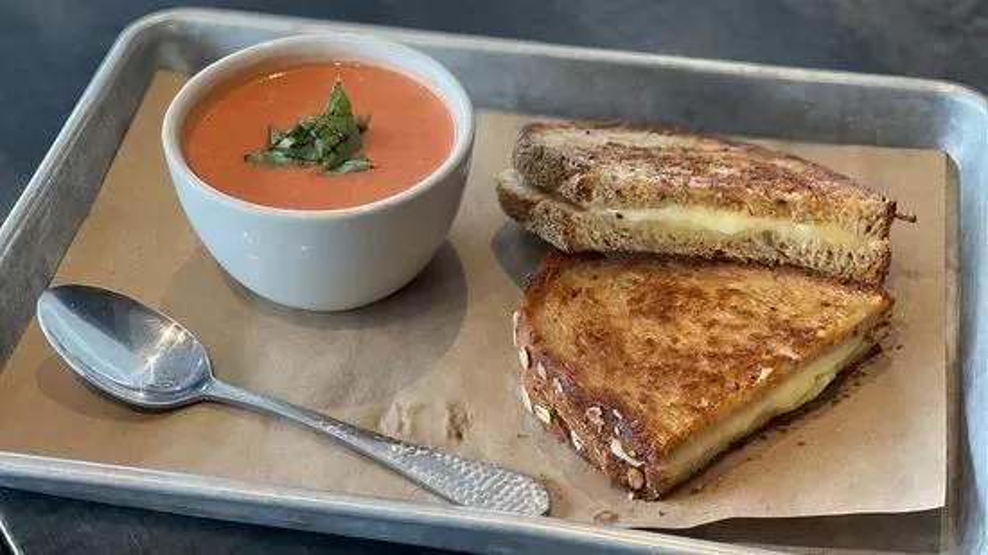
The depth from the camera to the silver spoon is 686 mm.
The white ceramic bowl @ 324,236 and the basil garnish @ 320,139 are 36 mm apart.
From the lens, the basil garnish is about 692 mm away.
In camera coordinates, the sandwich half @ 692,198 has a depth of 713 mm.
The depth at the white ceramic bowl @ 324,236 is 678 mm.
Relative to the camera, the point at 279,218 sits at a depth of 673 mm.
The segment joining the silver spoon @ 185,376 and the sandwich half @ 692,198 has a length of 184 mm.
